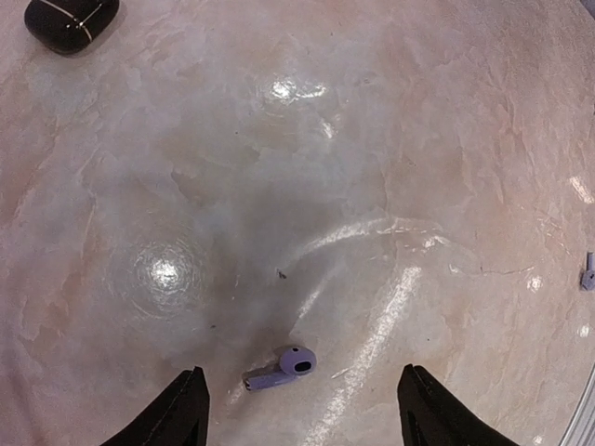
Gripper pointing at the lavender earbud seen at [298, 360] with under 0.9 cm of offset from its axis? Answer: no
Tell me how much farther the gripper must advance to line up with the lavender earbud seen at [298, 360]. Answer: Close to 2.9 cm.
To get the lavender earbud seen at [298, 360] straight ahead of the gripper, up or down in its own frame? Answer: It's down in the gripper's frame.
